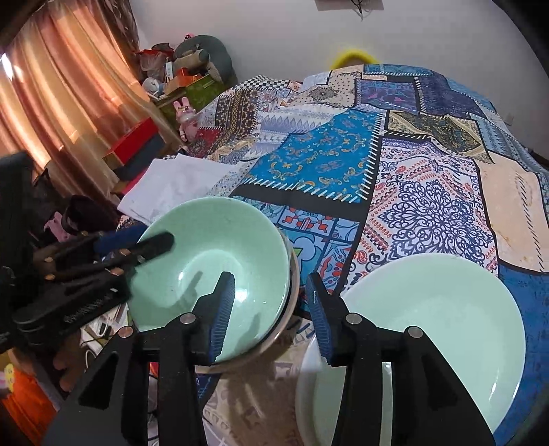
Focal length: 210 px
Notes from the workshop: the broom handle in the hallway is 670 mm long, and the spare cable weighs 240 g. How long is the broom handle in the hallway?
The broom handle is 670 mm long.
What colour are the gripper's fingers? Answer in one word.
Black
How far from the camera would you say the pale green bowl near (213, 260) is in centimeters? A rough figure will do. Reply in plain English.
Maybe 20 centimeters.
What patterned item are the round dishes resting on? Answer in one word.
Patchwork
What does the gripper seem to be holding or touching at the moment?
It seems to be gripping a pale green round dish on the left.
